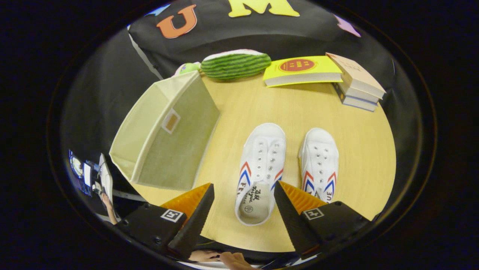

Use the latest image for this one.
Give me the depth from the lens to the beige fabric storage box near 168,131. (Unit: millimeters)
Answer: 182 mm.
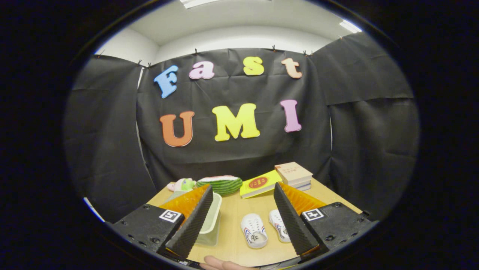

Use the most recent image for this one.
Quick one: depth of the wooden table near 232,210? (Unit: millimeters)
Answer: 531 mm.
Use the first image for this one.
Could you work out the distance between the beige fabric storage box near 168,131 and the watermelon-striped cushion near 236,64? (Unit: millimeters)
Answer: 355 mm.
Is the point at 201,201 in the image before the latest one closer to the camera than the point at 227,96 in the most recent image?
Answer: Yes.
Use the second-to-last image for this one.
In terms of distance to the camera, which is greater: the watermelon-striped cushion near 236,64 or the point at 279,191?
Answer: The watermelon-striped cushion near 236,64.
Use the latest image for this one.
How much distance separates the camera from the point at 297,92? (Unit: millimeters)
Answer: 971 mm.
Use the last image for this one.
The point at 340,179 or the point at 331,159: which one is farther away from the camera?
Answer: The point at 331,159.
